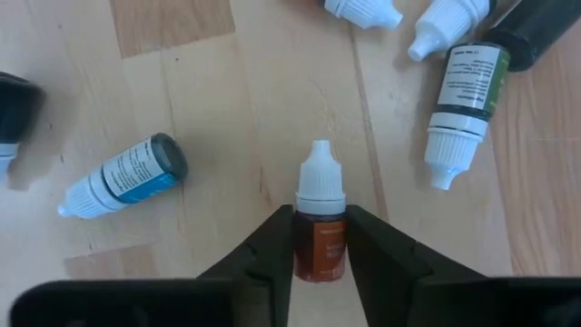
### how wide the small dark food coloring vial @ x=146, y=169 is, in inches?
0.7 inches

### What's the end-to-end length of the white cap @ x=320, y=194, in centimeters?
2.5 centimeters

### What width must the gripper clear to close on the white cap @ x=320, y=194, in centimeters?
1.4 centimeters

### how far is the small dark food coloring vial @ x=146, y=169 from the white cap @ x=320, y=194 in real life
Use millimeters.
59 millimeters

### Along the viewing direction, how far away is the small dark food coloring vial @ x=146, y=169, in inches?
3.9 inches

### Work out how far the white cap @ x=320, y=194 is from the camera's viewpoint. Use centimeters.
9.8 centimeters

